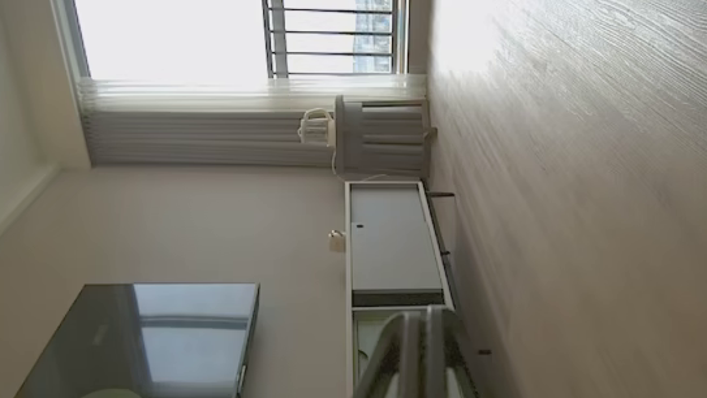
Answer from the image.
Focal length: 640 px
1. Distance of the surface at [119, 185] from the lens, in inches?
Roughly 154.6 in.
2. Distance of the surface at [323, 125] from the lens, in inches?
Roughly 144.8 in.
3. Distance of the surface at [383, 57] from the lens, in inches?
Roughly 158.1 in.
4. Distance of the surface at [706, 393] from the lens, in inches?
Roughly 33.6 in.
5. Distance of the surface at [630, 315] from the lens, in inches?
Roughly 43.5 in.
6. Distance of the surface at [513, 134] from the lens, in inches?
Roughly 75.2 in.
